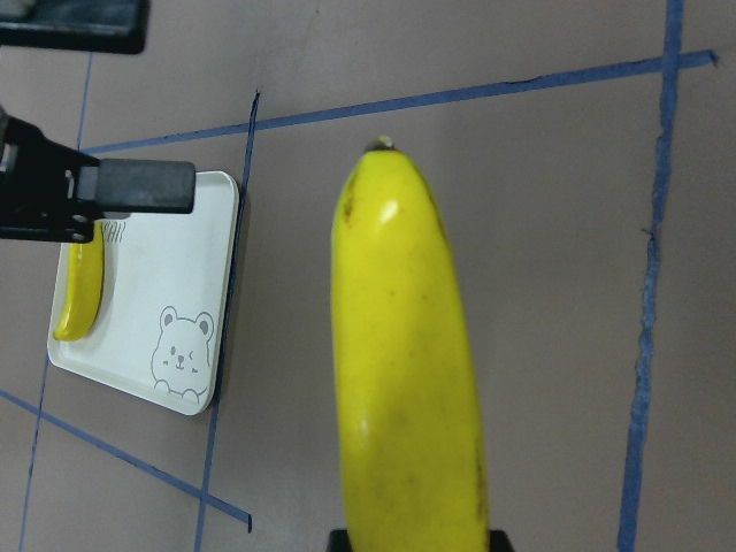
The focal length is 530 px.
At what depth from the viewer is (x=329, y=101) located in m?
0.515

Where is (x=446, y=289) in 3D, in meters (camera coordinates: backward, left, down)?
(-0.127, -0.018, 0.004)

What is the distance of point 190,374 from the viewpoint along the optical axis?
59.4cm

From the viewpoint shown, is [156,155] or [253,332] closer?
[253,332]

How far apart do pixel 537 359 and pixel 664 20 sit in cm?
23.9

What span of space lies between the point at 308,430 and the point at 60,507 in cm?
47.8

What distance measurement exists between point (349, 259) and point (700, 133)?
11.74 inches

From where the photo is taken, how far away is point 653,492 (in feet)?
1.051

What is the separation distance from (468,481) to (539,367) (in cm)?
26.8

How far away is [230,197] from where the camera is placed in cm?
58.2

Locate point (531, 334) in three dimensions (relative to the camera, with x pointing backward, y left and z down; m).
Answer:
(-0.375, -0.114, 0.042)

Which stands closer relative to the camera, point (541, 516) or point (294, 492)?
point (541, 516)

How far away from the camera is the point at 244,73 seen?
597mm

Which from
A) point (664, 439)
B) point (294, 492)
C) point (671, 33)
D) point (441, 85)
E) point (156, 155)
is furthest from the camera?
point (156, 155)

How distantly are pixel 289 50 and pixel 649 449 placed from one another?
486 mm

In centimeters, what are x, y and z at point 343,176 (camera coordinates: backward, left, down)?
(-49.4, 2.4, -9.1)

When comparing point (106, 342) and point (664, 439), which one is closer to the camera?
point (664, 439)

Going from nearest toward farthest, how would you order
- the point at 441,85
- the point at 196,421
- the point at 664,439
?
the point at 664,439
the point at 441,85
the point at 196,421

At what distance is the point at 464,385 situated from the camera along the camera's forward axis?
4.85 inches

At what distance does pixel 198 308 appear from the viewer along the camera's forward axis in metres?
0.597

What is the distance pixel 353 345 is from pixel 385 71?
0.406 meters

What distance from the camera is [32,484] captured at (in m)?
0.783

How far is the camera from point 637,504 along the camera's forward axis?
32.4 centimetres
